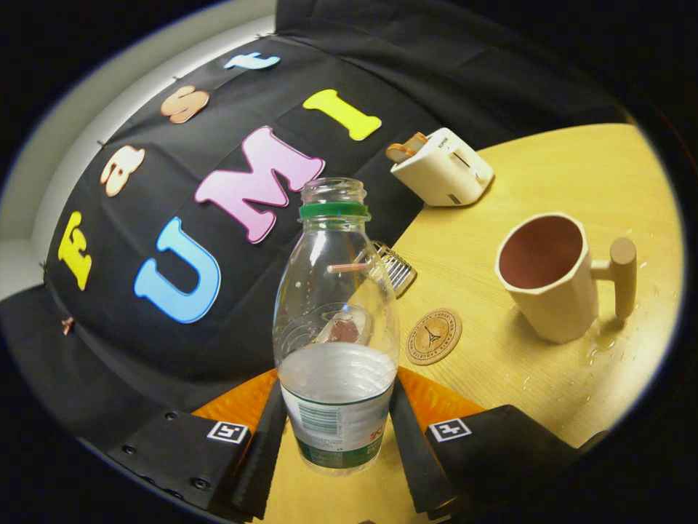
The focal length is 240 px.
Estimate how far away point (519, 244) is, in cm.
16.2
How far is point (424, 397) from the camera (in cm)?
9.5
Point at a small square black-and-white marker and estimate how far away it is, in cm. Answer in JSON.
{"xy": [449, 430], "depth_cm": 6.1}
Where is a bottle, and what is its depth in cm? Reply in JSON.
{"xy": [337, 330], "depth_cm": 9.1}
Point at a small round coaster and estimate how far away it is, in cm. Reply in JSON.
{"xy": [437, 332], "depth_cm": 30.6}
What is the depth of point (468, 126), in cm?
69.6
